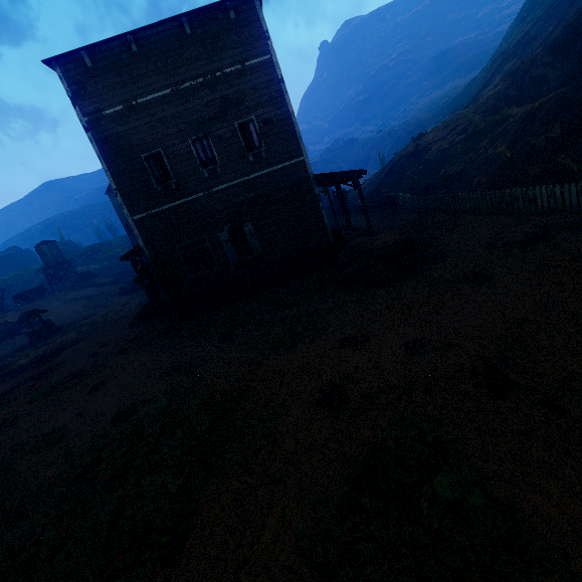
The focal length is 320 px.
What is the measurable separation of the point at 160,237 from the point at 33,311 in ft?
58.4

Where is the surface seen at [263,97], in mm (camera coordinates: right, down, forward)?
(-1100, -7935, 13038)

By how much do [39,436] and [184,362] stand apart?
13.7 feet

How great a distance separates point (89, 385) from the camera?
38.1 ft

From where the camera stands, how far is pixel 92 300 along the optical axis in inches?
1404

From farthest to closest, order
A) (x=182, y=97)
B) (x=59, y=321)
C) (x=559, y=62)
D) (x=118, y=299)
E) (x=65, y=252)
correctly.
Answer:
1. (x=65, y=252)
2. (x=118, y=299)
3. (x=59, y=321)
4. (x=559, y=62)
5. (x=182, y=97)

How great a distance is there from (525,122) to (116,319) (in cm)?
2644

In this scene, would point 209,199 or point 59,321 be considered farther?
point 59,321

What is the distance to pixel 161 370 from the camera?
10.4 metres

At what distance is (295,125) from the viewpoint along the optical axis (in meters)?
13.4

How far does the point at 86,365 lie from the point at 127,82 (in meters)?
11.6

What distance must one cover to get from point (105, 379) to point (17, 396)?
194 inches

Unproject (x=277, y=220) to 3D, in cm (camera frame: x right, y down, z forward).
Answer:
(-57, -317, 1433)

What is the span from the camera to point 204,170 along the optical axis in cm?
1335

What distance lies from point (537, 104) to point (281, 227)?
14.8 meters

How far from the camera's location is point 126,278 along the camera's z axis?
148 feet

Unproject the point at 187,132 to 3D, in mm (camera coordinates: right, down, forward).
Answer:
(-4197, -6474, 13057)

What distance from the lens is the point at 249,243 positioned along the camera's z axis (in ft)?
47.2

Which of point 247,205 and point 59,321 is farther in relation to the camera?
point 59,321

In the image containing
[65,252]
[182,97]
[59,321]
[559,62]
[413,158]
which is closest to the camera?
[182,97]

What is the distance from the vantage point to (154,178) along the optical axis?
13.4 meters

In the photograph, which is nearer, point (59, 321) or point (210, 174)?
point (210, 174)

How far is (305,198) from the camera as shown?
14.2m
